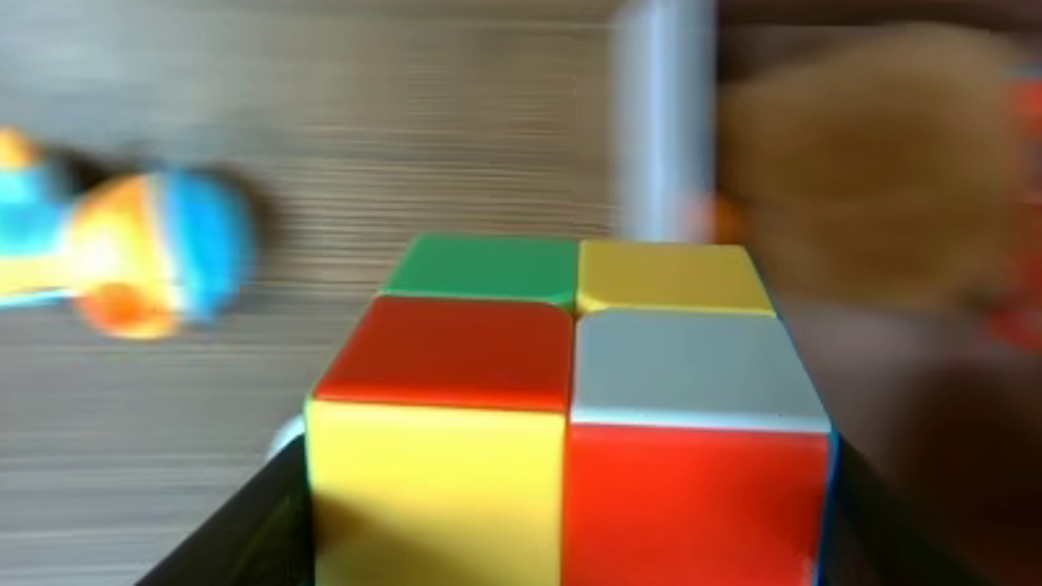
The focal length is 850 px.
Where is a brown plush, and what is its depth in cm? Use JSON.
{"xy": [871, 134], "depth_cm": 24.3}
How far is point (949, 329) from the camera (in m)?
0.325
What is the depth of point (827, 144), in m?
0.248
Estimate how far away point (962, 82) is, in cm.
24.4
